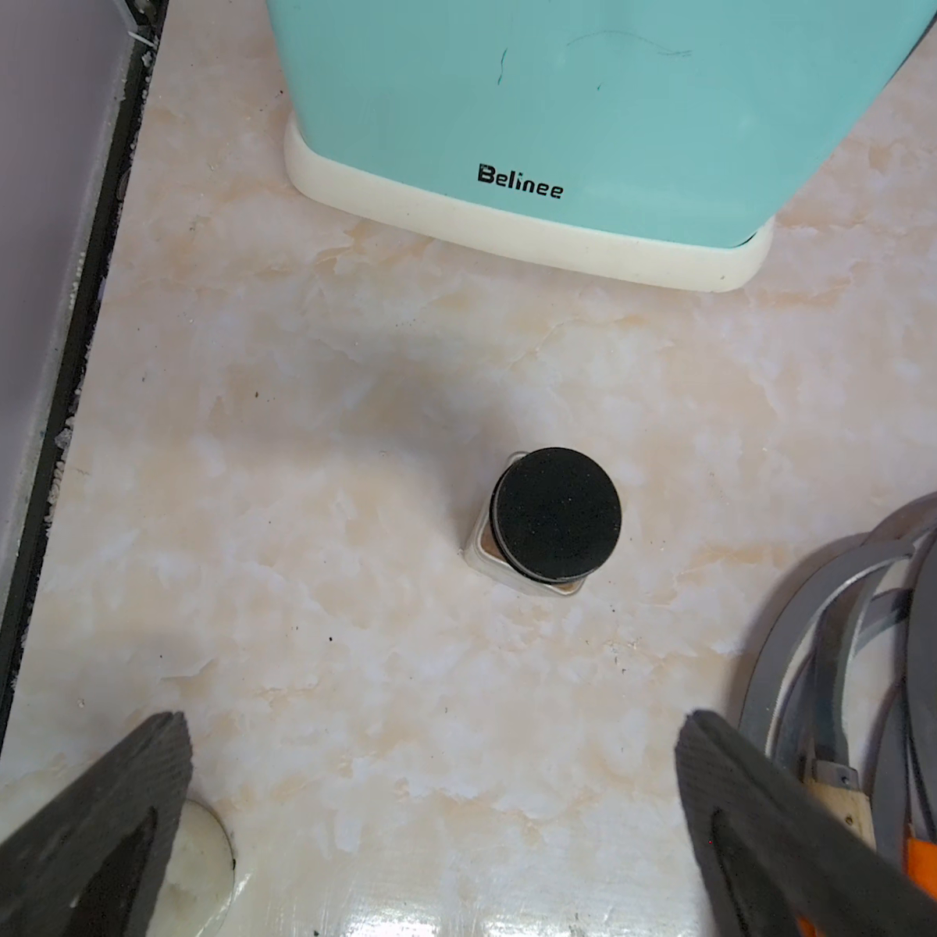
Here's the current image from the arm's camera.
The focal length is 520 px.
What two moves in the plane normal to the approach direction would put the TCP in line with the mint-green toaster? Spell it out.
Right: eight centimetres and up: ten centimetres

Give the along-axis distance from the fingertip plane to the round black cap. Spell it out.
Eight centimetres

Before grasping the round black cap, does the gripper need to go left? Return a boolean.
False

